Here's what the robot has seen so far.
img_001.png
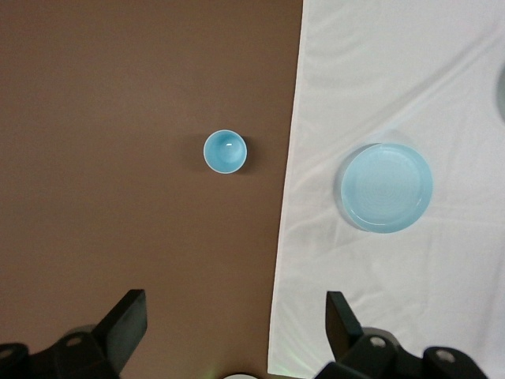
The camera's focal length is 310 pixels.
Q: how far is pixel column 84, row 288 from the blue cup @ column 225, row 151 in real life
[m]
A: 0.440
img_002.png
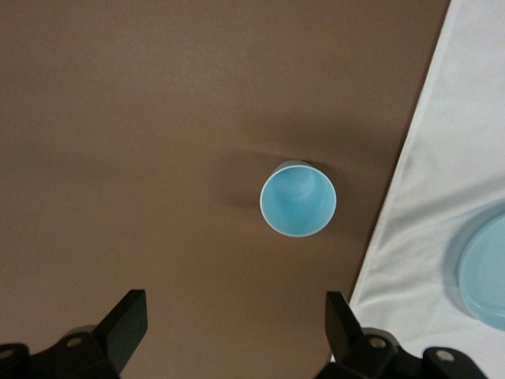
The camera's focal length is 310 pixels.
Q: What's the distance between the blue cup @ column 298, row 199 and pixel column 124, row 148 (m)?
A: 0.232
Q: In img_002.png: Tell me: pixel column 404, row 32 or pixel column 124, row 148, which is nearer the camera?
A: pixel column 404, row 32
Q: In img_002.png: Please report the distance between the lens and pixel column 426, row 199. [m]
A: 0.385
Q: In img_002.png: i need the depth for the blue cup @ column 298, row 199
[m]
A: 0.390
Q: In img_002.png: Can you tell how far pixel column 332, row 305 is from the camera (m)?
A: 0.135
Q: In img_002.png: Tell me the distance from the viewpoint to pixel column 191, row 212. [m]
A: 0.411
